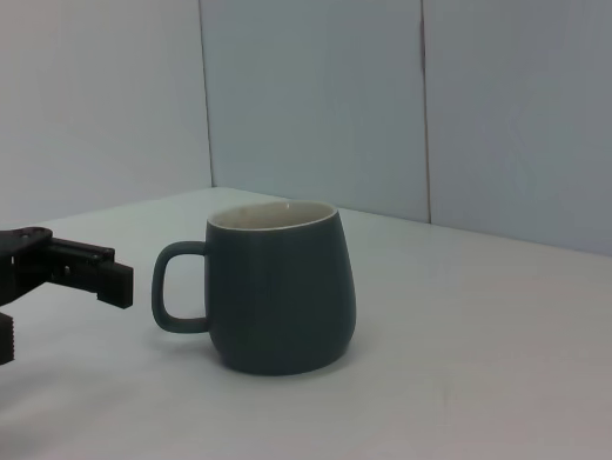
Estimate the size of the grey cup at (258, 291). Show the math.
Actual span ~ 13.1 cm
Edges: (152, 305), (351, 279)
Apparent span = sqrt((351 - 152)**2 + (305 - 279)**2) = 201 px
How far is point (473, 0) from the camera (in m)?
0.624
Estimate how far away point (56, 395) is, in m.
0.412
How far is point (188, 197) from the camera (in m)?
0.956
